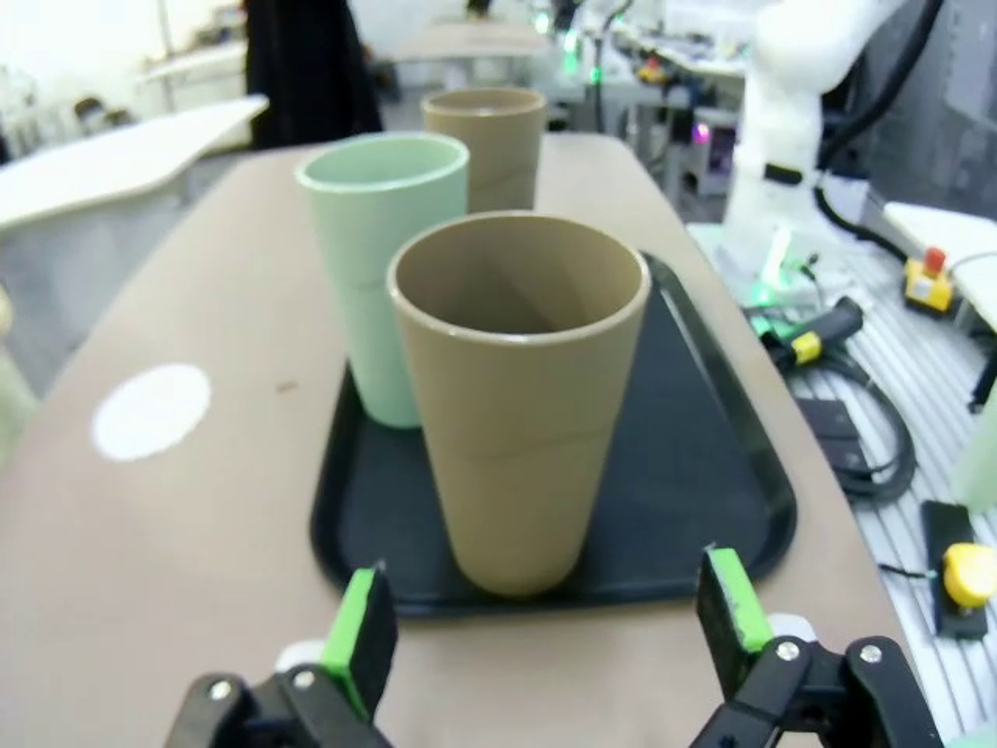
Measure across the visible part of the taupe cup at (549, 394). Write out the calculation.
Actual size ≈ 7.1 cm
Edge pixels: (424, 424), (629, 375)
Apparent size = √((629 - 424)² + (424 - 375)²) = 211 px
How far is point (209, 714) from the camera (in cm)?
7.5
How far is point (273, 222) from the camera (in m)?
0.60
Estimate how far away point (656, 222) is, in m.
0.57
